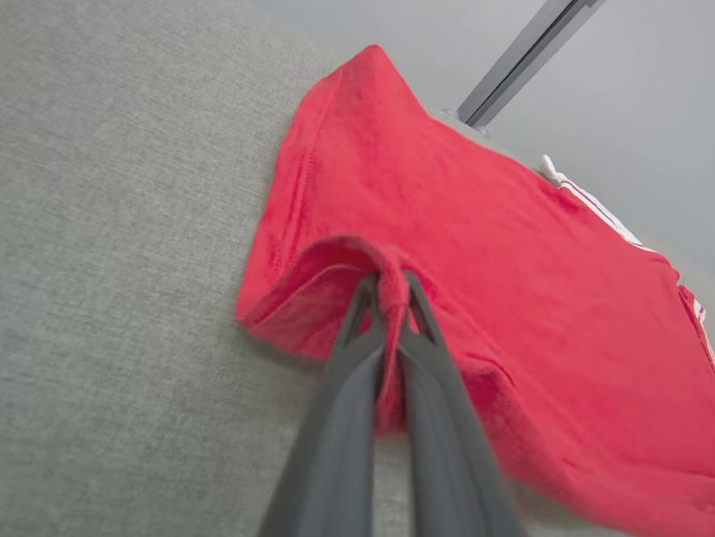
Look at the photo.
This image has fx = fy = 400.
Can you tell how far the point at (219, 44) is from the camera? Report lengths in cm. 25 cm.
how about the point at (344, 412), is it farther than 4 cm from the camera Yes.
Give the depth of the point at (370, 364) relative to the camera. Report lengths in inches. 3 in.
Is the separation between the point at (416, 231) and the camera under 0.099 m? No.
